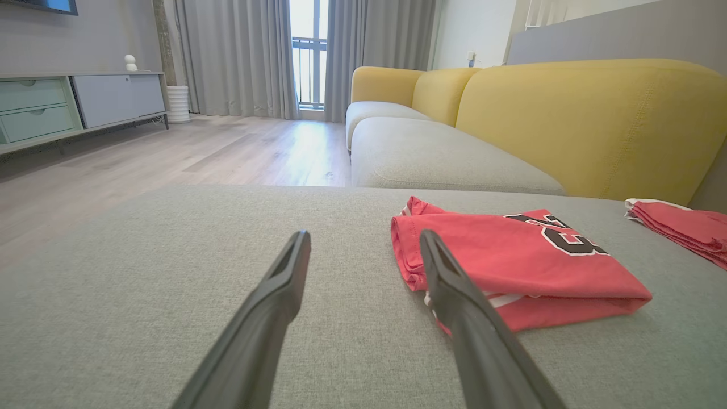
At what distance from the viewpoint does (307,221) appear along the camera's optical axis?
1.151ft

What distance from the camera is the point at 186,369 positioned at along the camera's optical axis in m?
0.180

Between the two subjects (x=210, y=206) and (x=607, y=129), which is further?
(x=607, y=129)

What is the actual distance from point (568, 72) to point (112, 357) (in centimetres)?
117.8

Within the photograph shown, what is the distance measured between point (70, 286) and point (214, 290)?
0.133 m

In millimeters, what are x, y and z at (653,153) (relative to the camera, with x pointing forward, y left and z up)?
(629, -696, 149)

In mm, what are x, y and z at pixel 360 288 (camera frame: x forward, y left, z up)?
(250, 2, -65)

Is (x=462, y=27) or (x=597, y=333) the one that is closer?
(x=597, y=333)

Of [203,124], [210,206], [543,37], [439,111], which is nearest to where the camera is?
[210,206]

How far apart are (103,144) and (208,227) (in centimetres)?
241.7

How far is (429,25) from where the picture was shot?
3219mm

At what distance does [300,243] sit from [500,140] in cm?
125.9

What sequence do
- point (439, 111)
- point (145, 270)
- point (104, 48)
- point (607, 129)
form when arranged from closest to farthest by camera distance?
1. point (145, 270)
2. point (607, 129)
3. point (439, 111)
4. point (104, 48)

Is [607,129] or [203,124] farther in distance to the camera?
[203,124]

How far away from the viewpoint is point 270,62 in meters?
3.322

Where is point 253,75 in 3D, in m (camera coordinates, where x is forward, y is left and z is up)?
(3.370, 1.350, 1.733)

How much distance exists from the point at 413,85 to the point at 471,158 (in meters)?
2.147

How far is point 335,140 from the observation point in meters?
2.631

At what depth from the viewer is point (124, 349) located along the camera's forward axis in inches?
7.40

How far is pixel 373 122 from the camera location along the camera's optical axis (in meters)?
1.348

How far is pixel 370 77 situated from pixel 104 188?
7.343ft

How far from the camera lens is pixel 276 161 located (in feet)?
6.132

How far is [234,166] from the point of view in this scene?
5.636 ft
